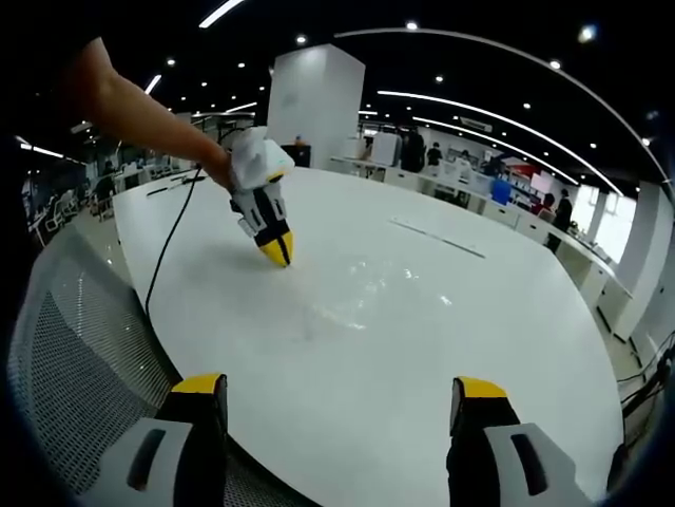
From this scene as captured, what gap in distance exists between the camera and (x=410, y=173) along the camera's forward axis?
6.923 feet

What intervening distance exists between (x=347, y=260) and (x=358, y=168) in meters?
2.608

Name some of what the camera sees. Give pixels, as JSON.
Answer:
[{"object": "chair", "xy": [73, 350]}]

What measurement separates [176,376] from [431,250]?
0.512 m

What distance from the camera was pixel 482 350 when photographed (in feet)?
0.776

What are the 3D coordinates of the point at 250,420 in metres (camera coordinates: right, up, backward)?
(-0.072, -0.126, -0.147)

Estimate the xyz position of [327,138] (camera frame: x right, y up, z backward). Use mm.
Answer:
(-116, 1679, -2508)

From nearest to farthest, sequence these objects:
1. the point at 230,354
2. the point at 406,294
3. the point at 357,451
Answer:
the point at 357,451 → the point at 230,354 → the point at 406,294

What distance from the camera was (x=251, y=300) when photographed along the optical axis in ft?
0.903

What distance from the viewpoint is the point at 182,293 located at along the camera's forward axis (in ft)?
0.865

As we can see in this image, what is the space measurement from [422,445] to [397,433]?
2.7 cm

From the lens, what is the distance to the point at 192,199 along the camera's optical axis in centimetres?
65.4

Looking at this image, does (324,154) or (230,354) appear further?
(324,154)

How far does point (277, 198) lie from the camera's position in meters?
0.328

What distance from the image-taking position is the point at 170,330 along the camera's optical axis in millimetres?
207

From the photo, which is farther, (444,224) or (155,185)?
(155,185)

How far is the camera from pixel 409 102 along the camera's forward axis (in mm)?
3936

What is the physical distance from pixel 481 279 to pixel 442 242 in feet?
0.549
